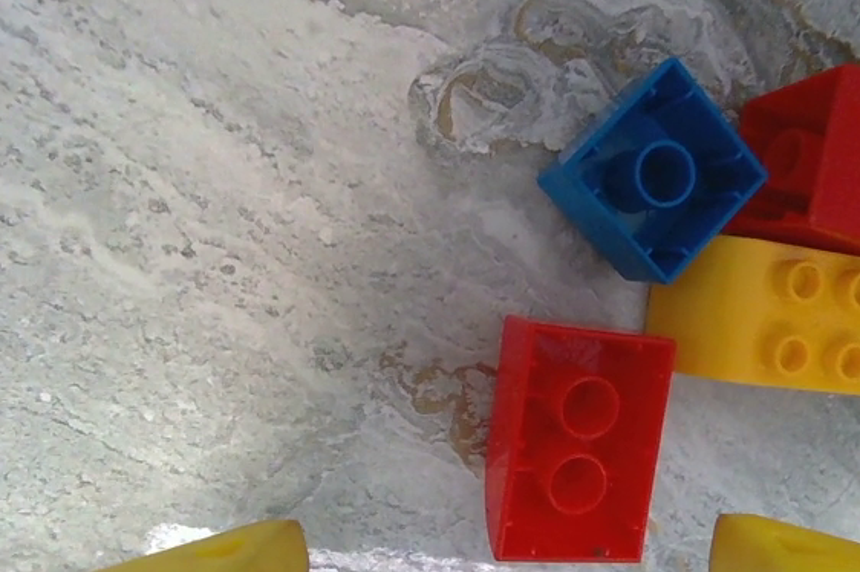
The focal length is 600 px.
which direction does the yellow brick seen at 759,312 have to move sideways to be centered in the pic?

left

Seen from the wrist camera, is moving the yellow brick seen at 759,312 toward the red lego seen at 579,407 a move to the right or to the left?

left

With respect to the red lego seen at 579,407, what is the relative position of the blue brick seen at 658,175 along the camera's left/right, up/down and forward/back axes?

2 cm right, 5 cm up and 0 cm back

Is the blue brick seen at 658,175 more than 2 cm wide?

yes

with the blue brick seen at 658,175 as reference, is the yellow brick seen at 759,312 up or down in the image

down

